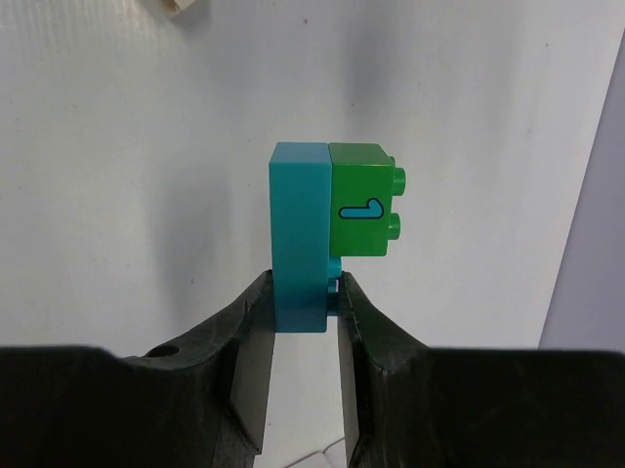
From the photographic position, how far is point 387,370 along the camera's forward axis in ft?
0.135

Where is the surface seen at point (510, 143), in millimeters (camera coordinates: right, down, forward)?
(191, -89, 385)

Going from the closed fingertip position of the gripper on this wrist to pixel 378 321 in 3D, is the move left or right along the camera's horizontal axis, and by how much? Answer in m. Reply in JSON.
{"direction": "right", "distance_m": 0.019}

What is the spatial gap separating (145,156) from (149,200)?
0.026 m

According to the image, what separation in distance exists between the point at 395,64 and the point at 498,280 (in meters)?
0.294

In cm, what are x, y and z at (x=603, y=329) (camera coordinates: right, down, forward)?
(36.9, 12.7, 49.6)

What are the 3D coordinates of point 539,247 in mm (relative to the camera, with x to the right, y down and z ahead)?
(275, 19, 478)

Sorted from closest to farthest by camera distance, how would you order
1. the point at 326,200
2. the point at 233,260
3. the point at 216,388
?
the point at 216,388
the point at 326,200
the point at 233,260

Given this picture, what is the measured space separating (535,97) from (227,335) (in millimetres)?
411

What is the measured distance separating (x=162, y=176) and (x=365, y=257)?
7.00 inches

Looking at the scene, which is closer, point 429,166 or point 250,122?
point 250,122

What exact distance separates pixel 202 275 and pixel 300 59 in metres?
0.156

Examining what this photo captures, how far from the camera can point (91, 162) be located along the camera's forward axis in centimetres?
20.4

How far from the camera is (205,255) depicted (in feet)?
0.836

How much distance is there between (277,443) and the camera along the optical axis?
34.8 cm

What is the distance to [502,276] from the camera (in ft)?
1.496

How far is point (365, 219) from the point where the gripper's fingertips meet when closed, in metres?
0.040

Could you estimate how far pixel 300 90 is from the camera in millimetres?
252

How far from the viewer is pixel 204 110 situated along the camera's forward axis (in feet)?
0.741

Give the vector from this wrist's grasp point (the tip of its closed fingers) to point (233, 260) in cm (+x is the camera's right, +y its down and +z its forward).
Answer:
(-5.5, 0.2, 11.8)

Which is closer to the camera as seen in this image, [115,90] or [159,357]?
[159,357]

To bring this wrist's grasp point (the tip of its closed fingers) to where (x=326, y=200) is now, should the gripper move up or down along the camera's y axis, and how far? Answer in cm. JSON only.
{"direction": "up", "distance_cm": 2.8}

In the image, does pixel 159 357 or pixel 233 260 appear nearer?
pixel 159 357

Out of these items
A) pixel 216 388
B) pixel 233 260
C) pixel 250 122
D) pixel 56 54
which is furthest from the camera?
pixel 233 260

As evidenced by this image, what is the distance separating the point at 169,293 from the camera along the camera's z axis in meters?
0.250

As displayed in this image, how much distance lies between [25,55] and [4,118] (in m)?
0.032

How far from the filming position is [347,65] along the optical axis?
0.265m
